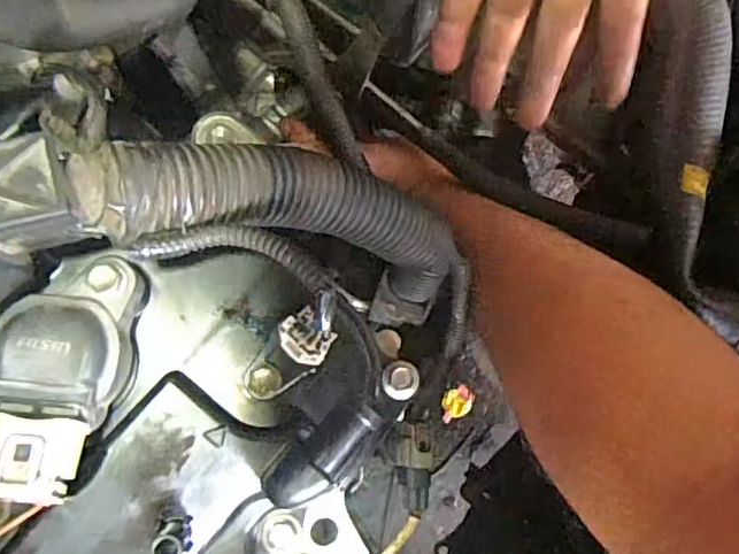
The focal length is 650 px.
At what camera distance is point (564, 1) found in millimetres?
285

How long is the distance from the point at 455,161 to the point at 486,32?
0.259 feet

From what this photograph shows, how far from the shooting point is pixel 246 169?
0.744 feet

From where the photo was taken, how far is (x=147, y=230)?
20.7 centimetres

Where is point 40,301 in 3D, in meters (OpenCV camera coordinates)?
(-0.109, 0.008, 0.216)

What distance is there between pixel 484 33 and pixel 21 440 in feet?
0.86

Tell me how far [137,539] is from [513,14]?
0.28 metres

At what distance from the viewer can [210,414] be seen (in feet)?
0.77

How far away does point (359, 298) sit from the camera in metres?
0.35

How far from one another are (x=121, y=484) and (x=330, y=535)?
9.4 centimetres

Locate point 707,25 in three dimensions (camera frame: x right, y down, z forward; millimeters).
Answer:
(190, -142, 367)

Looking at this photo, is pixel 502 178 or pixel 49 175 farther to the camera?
pixel 502 178

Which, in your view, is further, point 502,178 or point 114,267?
point 502,178

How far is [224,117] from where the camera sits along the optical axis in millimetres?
283

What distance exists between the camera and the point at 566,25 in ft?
0.95

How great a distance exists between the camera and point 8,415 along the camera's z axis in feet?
0.66

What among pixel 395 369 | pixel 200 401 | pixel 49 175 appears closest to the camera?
pixel 49 175

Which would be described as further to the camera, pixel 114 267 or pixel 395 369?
pixel 395 369

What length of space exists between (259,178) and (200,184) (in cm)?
2.3

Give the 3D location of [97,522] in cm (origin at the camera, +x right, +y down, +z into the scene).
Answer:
(-9.3, 8.3, 22.1)

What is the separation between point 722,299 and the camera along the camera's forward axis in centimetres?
32.8

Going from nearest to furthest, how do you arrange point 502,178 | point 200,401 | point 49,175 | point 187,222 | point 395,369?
point 49,175 → point 187,222 → point 200,401 → point 395,369 → point 502,178
